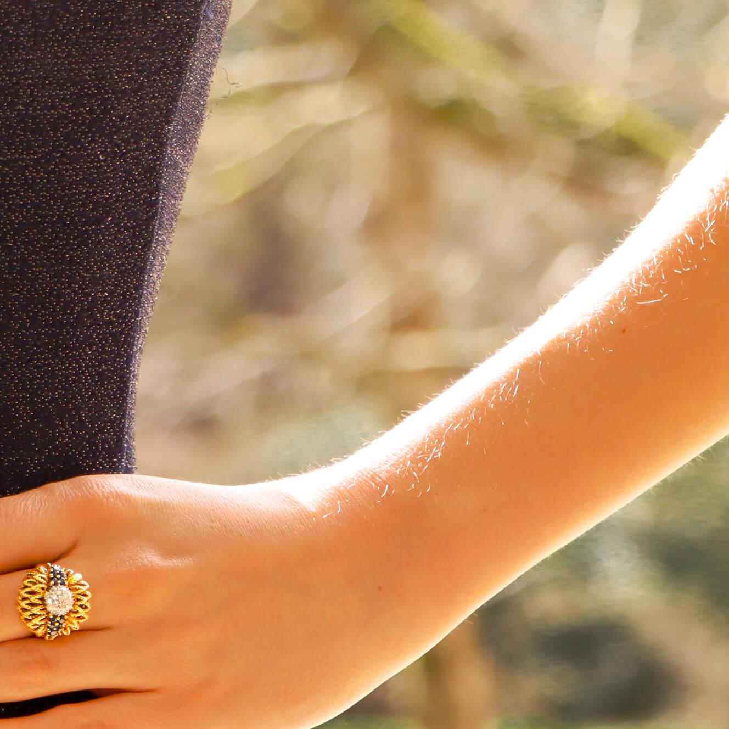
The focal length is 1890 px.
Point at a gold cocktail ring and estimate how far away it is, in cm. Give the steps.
Position in the image: (52, 600)
Opposite edges: (47, 639), (58, 564)
Apparent span = √((58 - 47)² + (639 - 564)²) = 76 px
Actual span ≈ 2.1 cm
Depth = focal length · actual span / apparent span = 1890 · 2.1 / 76 = 52.2 cm
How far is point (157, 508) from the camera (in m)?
0.544
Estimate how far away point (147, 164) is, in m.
0.540
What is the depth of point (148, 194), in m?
0.544
